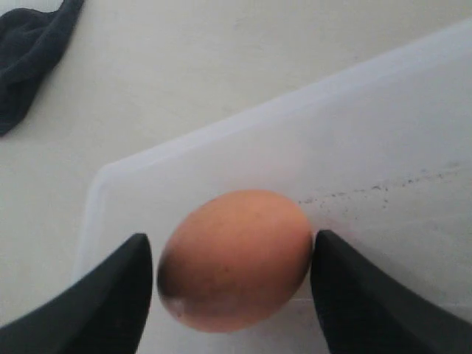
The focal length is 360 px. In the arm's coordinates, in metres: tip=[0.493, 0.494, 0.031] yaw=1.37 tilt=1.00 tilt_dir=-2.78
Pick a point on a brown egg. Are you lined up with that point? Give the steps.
Brown egg: pixel (234, 259)
Spot straight below the gripper: (233, 257)
Error right in the picture ≈ 0.012 m
Error up in the picture ≈ -0.005 m
Picture right, in the arm's axes = (cos(yaw), sin(yaw)) = (cos(1.37), sin(1.37)) = (0.199, 0.980)
Picture up, in the arm's axes = (-sin(yaw), cos(yaw)) = (-0.980, 0.199)
Move = error right × picture right + error up × picture up = 0.012 × (0.199, 0.980) + (-0.005) × (-0.980, 0.199) = (0.007, 0.011) m
Goal = tip + move = (0.493, 0.494) + (0.007, 0.011) = (0.500, 0.505) m
Distance to move = √(0.007² + 0.011²) = 0.013 m
Lined up (within 0.02 m)? 0.013 < 0.02, so yes
